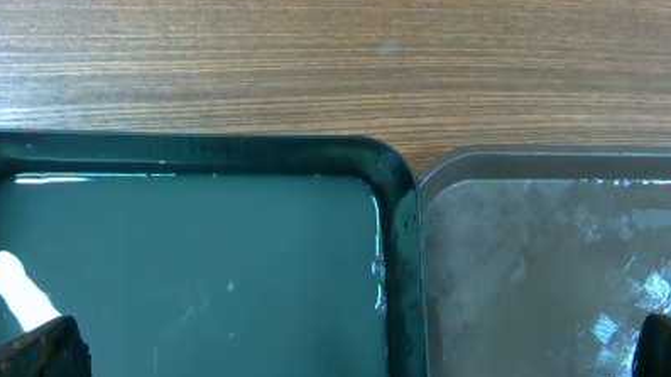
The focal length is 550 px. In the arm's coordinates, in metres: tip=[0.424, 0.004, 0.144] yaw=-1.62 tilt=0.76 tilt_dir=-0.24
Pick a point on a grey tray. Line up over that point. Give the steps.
Grey tray: pixel (583, 267)
Where the gripper would land: (297, 325)
Gap right in the picture ≈ 0.142 m
Gap up in the picture ≈ 0.028 m
Picture right, in the arm's axes = (cos(yaw), sin(yaw)) = (cos(-1.62), sin(-1.62)) = (-0.049, -0.999)
Picture up, in the arm's axes = (-sin(yaw), cos(yaw)) = (0.999, -0.049)
Move = gap right × picture right + gap up × picture up = 0.142 × (-0.049, -0.999) + 0.028 × (0.999, -0.049) = (0.021, -0.143) m
Goal = tip + move = (0.424, 0.004) + (0.021, -0.143) = (0.445, -0.139) m
Length of the move = √(0.021² + (-0.143)²) = 0.145 m
Lined up already (within 0.02 m)? 0.145 ≥ 0.02, so no
